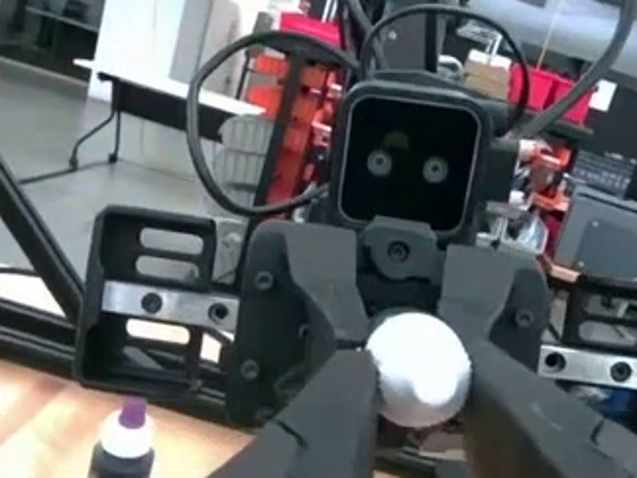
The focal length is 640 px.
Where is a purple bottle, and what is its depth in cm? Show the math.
Position in the image: (122, 459)
Edge pixels: (95, 447), (152, 447)
Apparent span = 152 − 95 = 57 px
Physical span ≈ 3.1 cm
Depth = focal length × physical span / apparent span = 640 × 3.1 / 57 = 34.8 cm
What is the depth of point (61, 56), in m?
4.998
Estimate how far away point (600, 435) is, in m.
0.070
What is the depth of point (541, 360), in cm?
19.5
